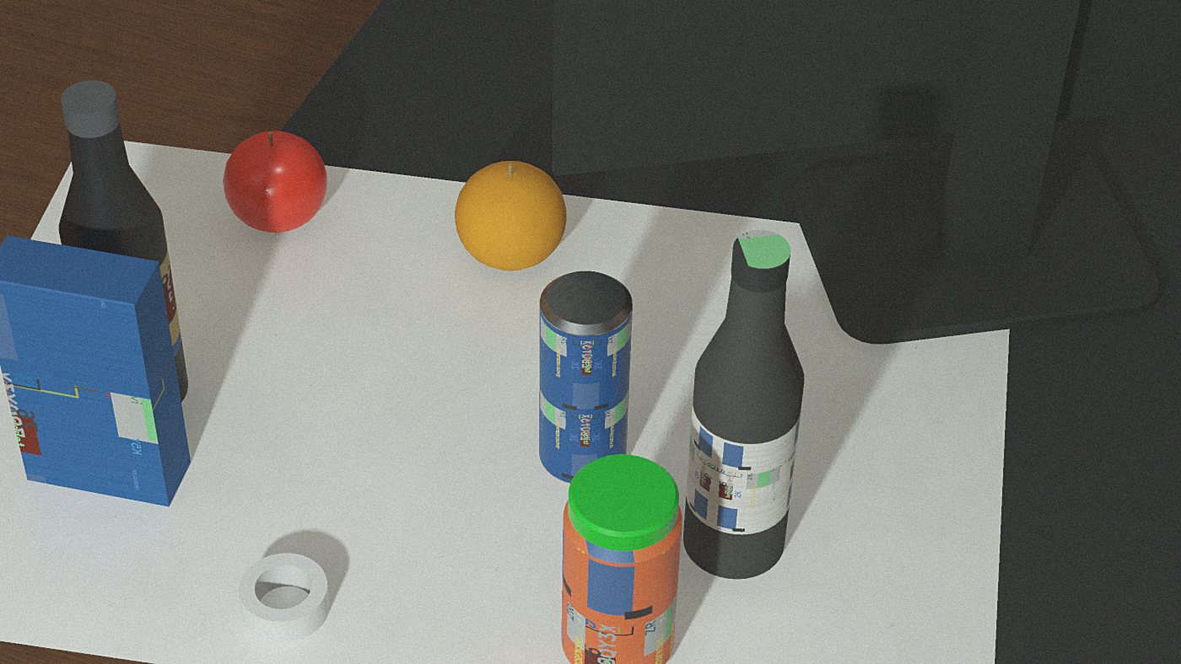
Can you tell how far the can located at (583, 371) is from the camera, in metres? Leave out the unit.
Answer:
1.27
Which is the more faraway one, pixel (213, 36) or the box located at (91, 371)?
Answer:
pixel (213, 36)
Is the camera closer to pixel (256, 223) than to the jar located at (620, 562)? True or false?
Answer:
False.
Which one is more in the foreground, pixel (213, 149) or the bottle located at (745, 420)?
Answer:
bottle located at (745, 420)
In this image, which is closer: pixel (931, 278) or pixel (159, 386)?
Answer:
pixel (159, 386)
